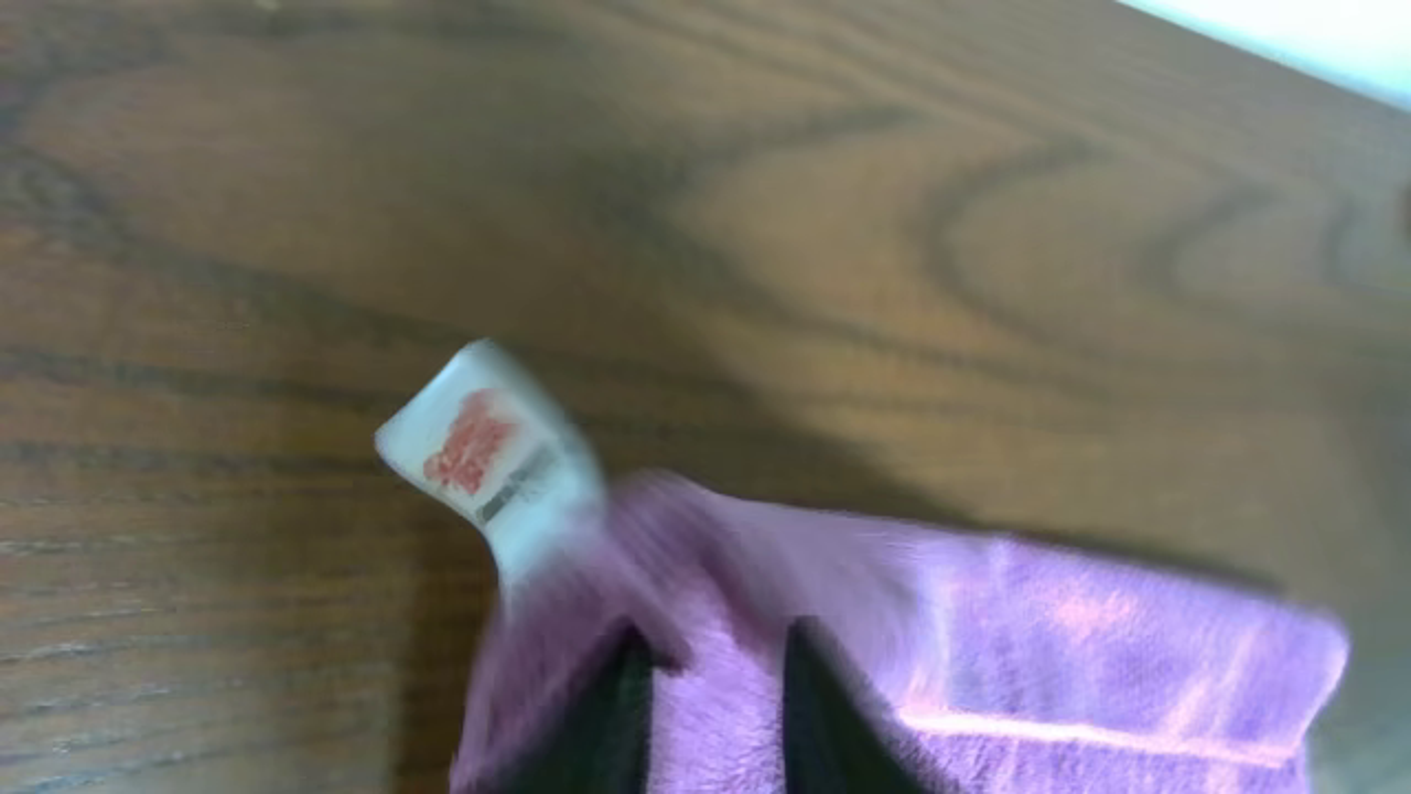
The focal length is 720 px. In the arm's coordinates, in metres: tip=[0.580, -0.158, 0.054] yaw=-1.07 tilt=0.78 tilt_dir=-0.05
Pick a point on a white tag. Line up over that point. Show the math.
White tag: at (481, 442)
Going straight down, the gripper lands at: (579, 612)
Gap right in the image ≈ -0.021 m
Gap up in the image ≈ 0.032 m
Image right, in the arm's axes = (cos(yaw), sin(yaw)) = (cos(-1.07), sin(-1.07)) = (0.480, -0.877)
Image up, in the arm's axes = (-sin(yaw), cos(yaw)) = (0.877, 0.480)
Move = gap right * image right + gap up * image up = -0.021 * (0.480, -0.877) + 0.032 * (0.877, 0.480) = (0.018, 0.034) m
Target = tip + move = (0.580, -0.158) + (0.018, 0.034) = (0.598, -0.124) m
Distance to move = sqrt(0.018^2 + 0.034^2) = 0.038 m
Lined up before the move (within 0.02 m)? 0.038 >= 0.02, so no
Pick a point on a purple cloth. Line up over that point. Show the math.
Purple cloth: at (1074, 671)
Going straight down, the gripper lands at: (579, 612)
Gap right in the image ≈ 0.148 m
Gap up in the image ≈ -0.023 m
Image right, in the arm's axes = (cos(yaw), sin(yaw)) = (cos(-1.07), sin(-1.07)) = (0.480, -0.877)
Image up, in the arm's axes = (-sin(yaw), cos(yaw)) = (0.877, 0.480)
Move = gap right * image right + gap up * image up = 0.148 * (0.480, -0.877) + (-0.023) * (0.877, 0.480) = (0.051, -0.141) m
Target = tip + move = (0.580, -0.158) + (0.051, -0.141) = (0.631, -0.299) m
Distance to move = sqrt(0.051^2 + (-0.141)^2) = 0.150 m
Lined up before the move (within 0.02 m)? 0.150 >= 0.02, so no
